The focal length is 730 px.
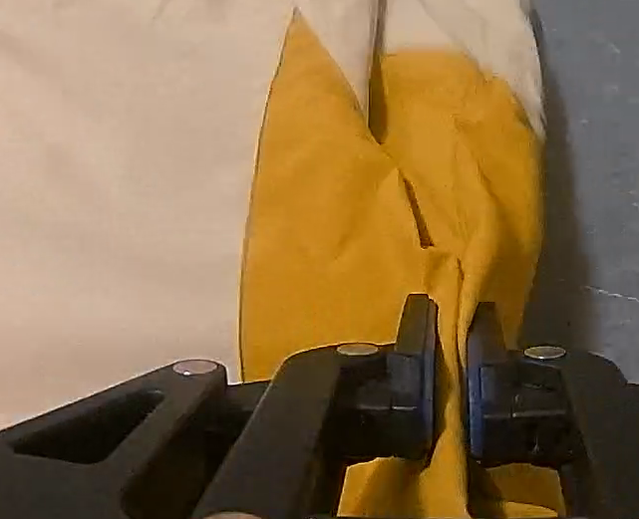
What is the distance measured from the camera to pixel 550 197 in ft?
0.921

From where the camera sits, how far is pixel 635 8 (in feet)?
1.041

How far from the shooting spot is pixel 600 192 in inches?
10.78

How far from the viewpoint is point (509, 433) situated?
9.6cm

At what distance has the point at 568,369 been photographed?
96 mm

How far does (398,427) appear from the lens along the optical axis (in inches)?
3.88

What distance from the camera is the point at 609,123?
0.950ft

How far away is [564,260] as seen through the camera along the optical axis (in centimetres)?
26.4
